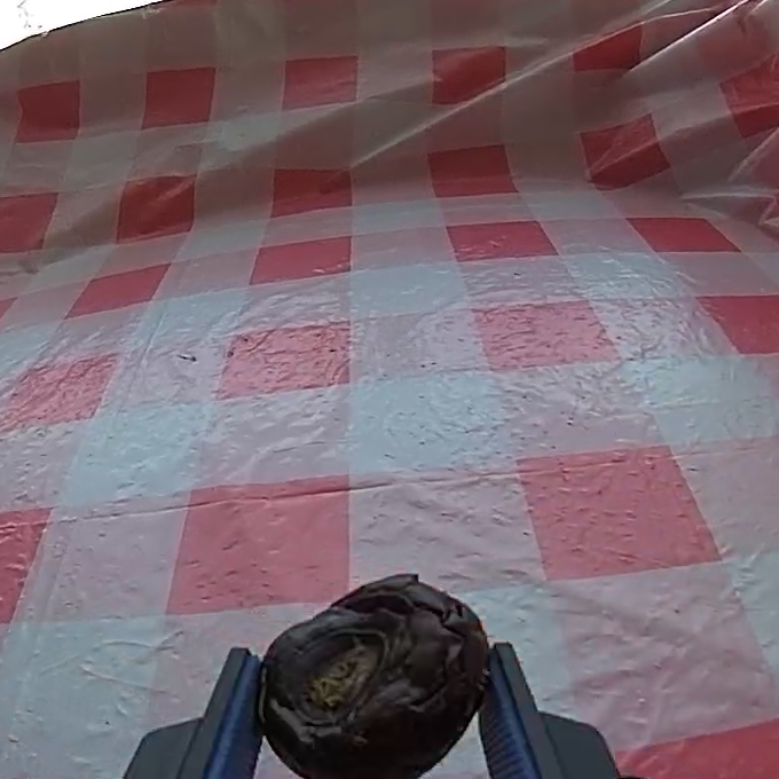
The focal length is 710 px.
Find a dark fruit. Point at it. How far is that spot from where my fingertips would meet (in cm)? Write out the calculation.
Where the fingertips would meet: at (379, 690), depth ≈ 12.9 cm
Dark fruit: at (374, 684), depth ≈ 10.4 cm
Ahead = object depth − fingertip depth = 10.4 − 12.9 = -2.5 cm
Right of the fingertips ≈ -0.1 cm
Down from the fingertips ≈ -0.8 cm
Total distance = √(ahead² + right² + down²) = √((-2.5)² + (-0.1)² + (-0.8)²) = 2.6 cm
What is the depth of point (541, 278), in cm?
34.0
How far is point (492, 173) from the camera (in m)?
0.462
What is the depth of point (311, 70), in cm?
47.3
